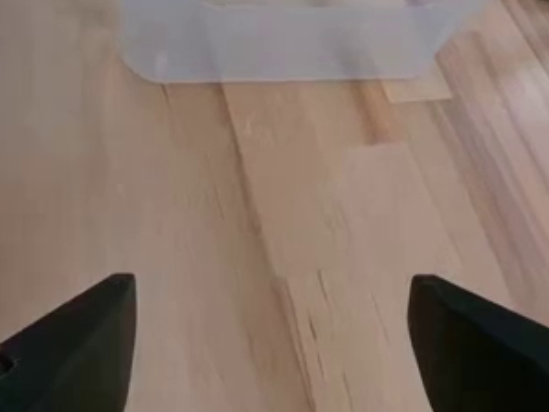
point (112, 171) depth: 28 cm
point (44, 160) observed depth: 27 cm
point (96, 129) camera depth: 29 cm
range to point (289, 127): 31 cm
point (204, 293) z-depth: 26 cm
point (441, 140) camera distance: 33 cm
